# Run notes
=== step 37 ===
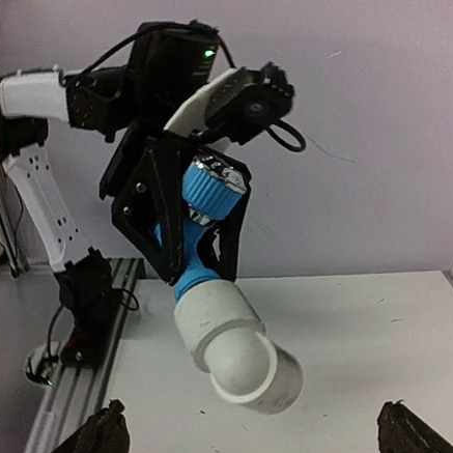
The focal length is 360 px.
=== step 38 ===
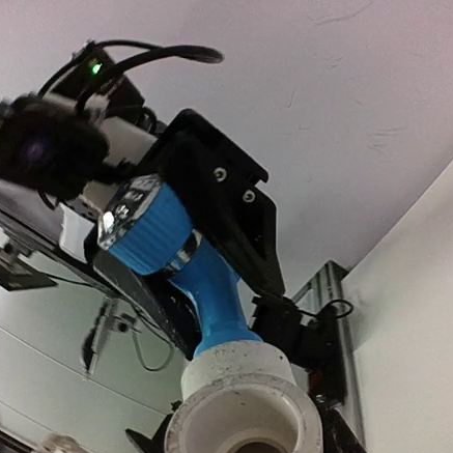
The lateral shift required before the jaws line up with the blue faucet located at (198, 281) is 23 millimeters left.
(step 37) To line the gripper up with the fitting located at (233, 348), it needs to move 9 millimeters left.
